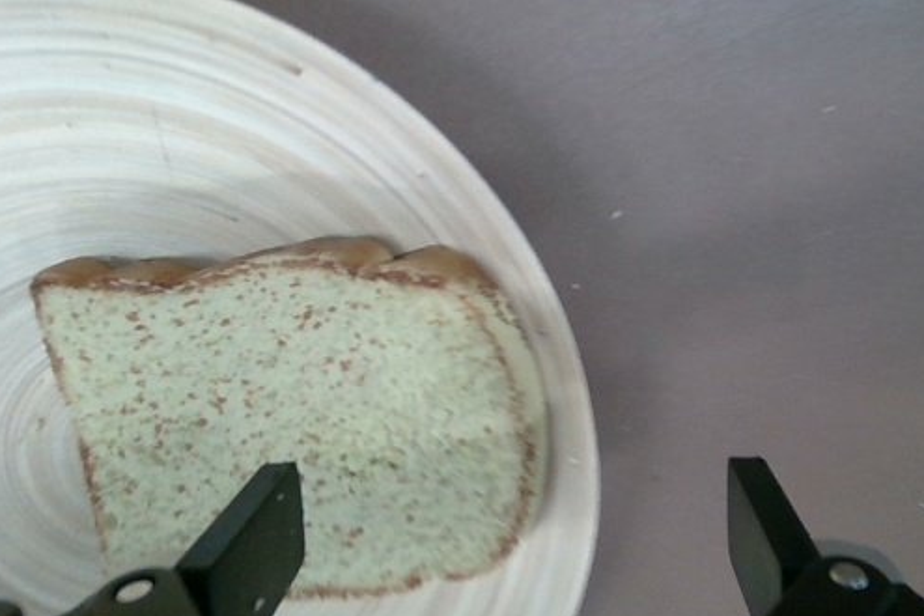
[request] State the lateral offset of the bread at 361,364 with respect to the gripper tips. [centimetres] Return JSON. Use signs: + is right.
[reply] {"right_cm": -4.7}
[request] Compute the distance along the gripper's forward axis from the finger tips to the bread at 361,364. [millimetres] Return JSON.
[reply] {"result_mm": 47}
